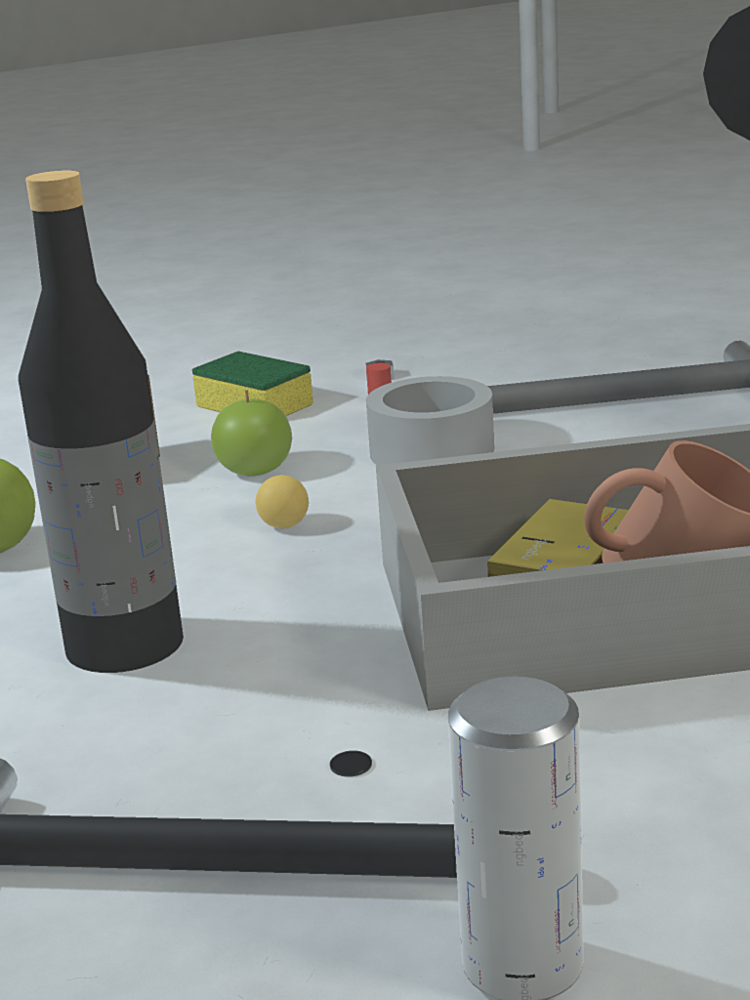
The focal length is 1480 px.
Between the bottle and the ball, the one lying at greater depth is the ball.
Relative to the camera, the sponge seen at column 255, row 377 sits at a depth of 132.3 cm.
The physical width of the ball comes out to 3.8 cm.
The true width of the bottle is 7.4 cm.
